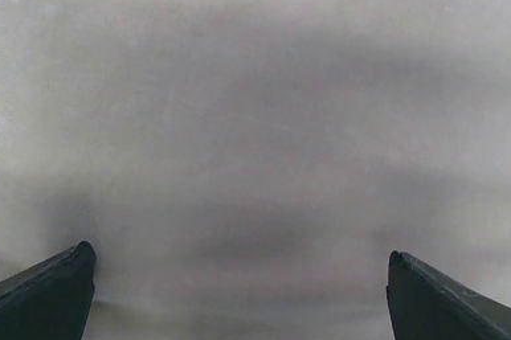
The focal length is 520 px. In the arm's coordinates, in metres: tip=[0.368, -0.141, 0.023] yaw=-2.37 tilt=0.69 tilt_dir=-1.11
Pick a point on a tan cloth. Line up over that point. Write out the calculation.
Tan cloth: at (254, 86)
Spot straight below the gripper: (228, 245)
Gap right in the picture ≈ 0.008 m
Gap up in the picture ≈ 0.050 m
Picture right, in the arm's axes = (cos(yaw), sin(yaw)) = (cos(-2.37), sin(-2.37)) = (-0.717, -0.697)
Picture up, in the arm's axes = (-sin(yaw), cos(yaw)) = (0.697, -0.717)
Move = gap right × picture right + gap up × picture up = 0.008 × (-0.717, -0.697) + 0.050 × (0.697, -0.717) = (0.029, -0.041) m
Target = tip + move = (0.368, -0.141) + (0.029, -0.041) = (0.397, -0.182) m
Distance to move = √(0.029² + (-0.041)²) = 0.050 m
Lined up to begin with (within 0.02 m)? 0.050 ≥ 0.02, so no
